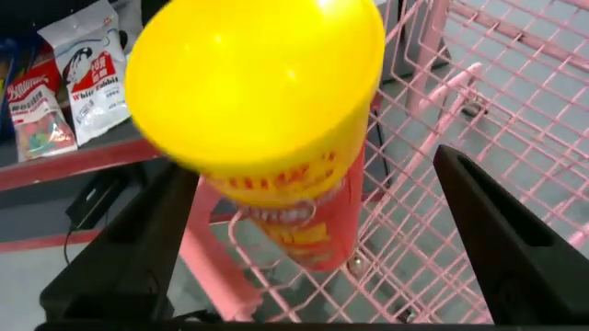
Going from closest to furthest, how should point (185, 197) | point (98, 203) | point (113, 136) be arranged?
point (185, 197) < point (113, 136) < point (98, 203)

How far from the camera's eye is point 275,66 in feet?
0.230

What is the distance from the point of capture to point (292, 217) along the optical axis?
11.2cm

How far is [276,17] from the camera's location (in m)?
0.074

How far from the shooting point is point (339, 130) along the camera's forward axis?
2.66 inches

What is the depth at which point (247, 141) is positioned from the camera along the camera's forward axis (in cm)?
6.7

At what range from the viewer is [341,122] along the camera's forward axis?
6.6cm

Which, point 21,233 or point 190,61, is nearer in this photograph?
point 190,61

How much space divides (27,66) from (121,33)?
0.256m

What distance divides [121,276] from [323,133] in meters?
0.055

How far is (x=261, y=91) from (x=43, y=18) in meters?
0.783

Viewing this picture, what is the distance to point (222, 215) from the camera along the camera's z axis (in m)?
0.909

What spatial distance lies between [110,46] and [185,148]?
0.548 meters

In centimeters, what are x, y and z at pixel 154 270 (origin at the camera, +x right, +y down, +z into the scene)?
(-3.7, 2.8, 8.0)

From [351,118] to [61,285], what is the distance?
0.072m

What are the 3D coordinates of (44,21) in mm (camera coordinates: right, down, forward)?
(-503, -294, 613)

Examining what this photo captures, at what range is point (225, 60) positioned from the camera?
7.2 cm

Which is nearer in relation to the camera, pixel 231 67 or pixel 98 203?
pixel 231 67

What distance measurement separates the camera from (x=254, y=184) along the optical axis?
8.1 centimetres

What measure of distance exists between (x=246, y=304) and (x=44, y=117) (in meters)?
0.576

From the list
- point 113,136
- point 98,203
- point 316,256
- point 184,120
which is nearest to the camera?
point 184,120

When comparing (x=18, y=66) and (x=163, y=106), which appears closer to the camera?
(x=163, y=106)

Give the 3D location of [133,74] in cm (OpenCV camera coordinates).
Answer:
(-4.0, -2.3, 7.5)
